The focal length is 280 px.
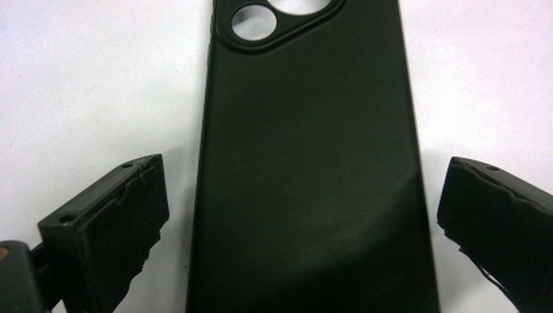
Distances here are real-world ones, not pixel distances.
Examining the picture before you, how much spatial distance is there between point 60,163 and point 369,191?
0.111 metres

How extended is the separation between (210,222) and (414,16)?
12.0 centimetres

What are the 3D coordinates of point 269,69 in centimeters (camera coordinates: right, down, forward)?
(-0.2, -3.0, 9.9)

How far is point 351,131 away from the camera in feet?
0.305

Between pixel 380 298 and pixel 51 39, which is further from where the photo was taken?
pixel 51 39

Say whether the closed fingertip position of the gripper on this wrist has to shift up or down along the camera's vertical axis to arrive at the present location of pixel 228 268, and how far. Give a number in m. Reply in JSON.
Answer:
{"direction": "down", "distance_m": 0.026}

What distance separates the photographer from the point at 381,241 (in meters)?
0.084

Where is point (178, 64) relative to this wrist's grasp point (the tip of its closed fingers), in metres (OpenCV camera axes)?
(-0.051, -0.045, 0.005)

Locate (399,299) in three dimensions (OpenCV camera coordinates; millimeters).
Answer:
(35, 41, 80)

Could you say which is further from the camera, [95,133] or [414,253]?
[95,133]

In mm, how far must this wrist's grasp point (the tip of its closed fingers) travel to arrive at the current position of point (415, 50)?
71

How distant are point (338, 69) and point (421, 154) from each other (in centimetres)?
4.0

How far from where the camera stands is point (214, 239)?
85 mm

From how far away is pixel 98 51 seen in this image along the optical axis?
0.389 ft

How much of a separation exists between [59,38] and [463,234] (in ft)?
0.551

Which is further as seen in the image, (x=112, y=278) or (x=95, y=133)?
(x=95, y=133)

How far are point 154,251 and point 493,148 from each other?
12.7 centimetres

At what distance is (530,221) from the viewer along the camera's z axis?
6.2cm

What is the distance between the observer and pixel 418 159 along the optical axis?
0.297 feet

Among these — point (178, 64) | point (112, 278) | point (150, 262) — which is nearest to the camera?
point (112, 278)

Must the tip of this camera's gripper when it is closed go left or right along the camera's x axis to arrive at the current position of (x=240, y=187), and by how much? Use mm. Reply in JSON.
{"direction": "left", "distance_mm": 22}

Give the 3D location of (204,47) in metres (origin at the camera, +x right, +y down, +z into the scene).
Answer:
(-0.030, -0.046, 0.119)

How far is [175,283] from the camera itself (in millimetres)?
91

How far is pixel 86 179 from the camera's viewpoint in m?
0.103

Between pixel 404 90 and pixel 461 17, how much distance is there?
0.054 meters

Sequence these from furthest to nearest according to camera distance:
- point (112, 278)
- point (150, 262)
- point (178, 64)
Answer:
point (178, 64)
point (150, 262)
point (112, 278)

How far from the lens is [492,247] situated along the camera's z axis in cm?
7.1
